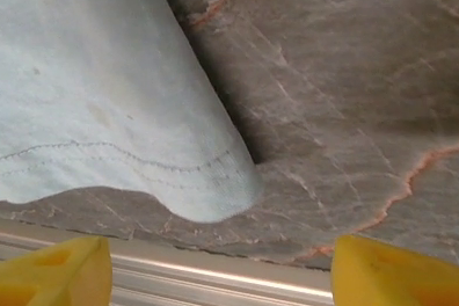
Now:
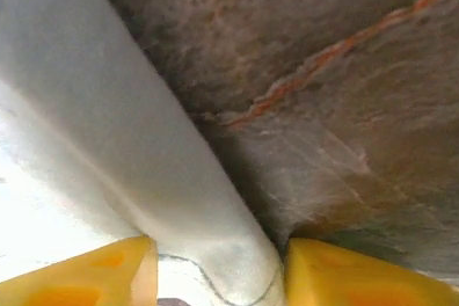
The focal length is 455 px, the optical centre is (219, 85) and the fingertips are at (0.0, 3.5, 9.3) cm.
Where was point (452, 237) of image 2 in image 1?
[351, 126]
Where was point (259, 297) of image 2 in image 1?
[211, 159]
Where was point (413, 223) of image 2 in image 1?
[322, 113]
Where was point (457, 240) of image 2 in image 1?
[354, 129]
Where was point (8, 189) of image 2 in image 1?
[42, 81]
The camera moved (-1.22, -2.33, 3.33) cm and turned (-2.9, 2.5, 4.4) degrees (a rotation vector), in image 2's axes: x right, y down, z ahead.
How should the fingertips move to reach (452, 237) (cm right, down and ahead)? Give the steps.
In image 1: (351, 126)
Lens distortion: small
Corrected for the turn = (351, 126) rotated by (2.9, -2.5, -4.4) degrees = (331, 93)
Parallax in y = 93 - 237 = -144 px
Pixels from centre = 93 - 85 = 8 px
Depth = (focal length × move down - pixels from centre × move ahead) / parallax = (455 × (-2.33) - 8 × 3.33) / (-144) = (-1060.15 - 26.64) / (-144) = -1086.79 / (-144) = 7.5 cm
Right of the camera = (x - centre x) × depth / focal length = (452 - 219) × 7.5 / 455 = 3.8 cm
Down from the camera = (y - centre y) × depth / focal length = (237 - 85) × 7.5 / 455 = 2.5 cm
Offset = (right, down, depth) - fingertips = (3.8, 2.5, 7.5) - (0.0, 3.5, 9.3) = (3.8, -1.0, -1.8) cm
Between the fingers? maybe
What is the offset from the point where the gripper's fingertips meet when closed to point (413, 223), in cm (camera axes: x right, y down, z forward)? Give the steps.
In image 1: (322, 113)
Lens distortion: small
Corrected for the turn = (322, 113) rotated by (2.9, -2.5, -4.4) degrees = (302, 83)
Parallax in y = 83 - 223 = -140 px
Pixels from centre = 83 - 85 = -2 px
Depth = (focal length × move down - pixels from centre × move ahead) / parallax = (455 × (-2.33) - (-2) × 3.33) / (-140) = (-1060.15 - (-6.66)) / (-140) = -1053.49 / (-140) = 7.5 cm
Right of the camera = (x - centre x) × depth / focal length = (413 - 219) × 7.5 / 455 = 3.2 cm
Down from the camera = (y - centre y) × depth / focal length = (223 - 85) × 7.5 / 455 = 2.3 cm
Offset = (right, down, depth) - fingertips = (3.2, 2.3, 7.5) - (0.0, 3.5, 9.3) = (3.2, -1.2, -1.8) cm
Between the fingers? no
